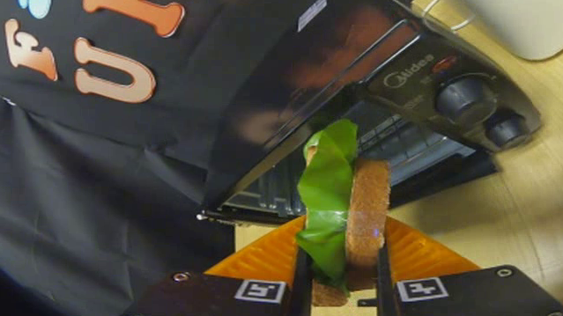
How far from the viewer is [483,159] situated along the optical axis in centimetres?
20.6

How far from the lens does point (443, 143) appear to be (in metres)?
0.243

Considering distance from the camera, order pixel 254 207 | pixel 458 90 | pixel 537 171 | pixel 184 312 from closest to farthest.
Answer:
pixel 184 312, pixel 458 90, pixel 537 171, pixel 254 207

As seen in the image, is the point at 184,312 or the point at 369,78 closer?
the point at 184,312

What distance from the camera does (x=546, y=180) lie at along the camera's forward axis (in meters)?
0.166

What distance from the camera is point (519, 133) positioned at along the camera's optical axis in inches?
5.89

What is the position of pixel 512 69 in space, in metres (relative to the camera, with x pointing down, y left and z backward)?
(-0.102, -0.239, -0.217)

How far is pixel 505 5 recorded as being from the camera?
0.476 ft

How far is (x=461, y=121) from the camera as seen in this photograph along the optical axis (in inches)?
5.22

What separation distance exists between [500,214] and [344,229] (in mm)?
192

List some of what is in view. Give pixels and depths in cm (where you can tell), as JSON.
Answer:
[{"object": "black toaster oven", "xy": [379, 83], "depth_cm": 12.8}, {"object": "wire rack", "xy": [401, 149]}, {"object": "orange plate", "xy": [423, 254], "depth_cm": 9.4}, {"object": "sandwich", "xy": [348, 206], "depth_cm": 11.5}]

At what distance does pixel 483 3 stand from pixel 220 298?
27.0 cm

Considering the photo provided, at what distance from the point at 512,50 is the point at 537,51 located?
1.33 inches

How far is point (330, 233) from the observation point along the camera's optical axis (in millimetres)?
111

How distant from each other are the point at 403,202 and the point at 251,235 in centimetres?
51.8

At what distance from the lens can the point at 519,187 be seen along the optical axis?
19.0 centimetres

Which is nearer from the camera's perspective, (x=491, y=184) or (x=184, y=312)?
(x=184, y=312)

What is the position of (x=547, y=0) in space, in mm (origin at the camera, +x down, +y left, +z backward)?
(-143, -210, -122)
